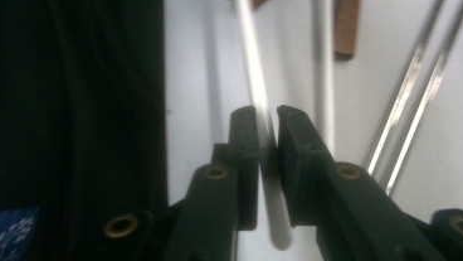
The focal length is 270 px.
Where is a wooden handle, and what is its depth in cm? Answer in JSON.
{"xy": [345, 29], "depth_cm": 17.3}
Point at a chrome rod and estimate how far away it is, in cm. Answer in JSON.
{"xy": [435, 77], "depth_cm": 17.8}
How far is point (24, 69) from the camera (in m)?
0.20
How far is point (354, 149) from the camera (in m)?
0.17
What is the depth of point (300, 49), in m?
0.18
